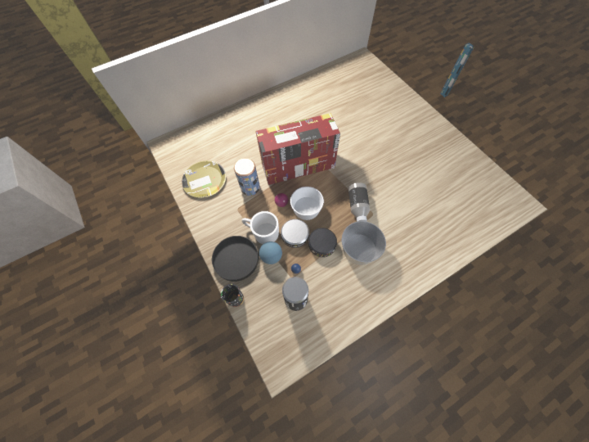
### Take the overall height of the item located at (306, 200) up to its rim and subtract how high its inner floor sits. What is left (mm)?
47

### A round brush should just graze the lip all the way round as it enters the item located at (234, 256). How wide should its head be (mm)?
133

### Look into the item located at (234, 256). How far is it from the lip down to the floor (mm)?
20

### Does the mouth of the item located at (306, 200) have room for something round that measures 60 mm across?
yes

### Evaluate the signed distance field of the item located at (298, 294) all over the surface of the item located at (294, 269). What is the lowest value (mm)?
37

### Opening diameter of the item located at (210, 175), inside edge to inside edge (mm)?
144

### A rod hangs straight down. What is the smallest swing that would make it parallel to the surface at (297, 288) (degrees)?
90

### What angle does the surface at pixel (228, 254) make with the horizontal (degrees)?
0

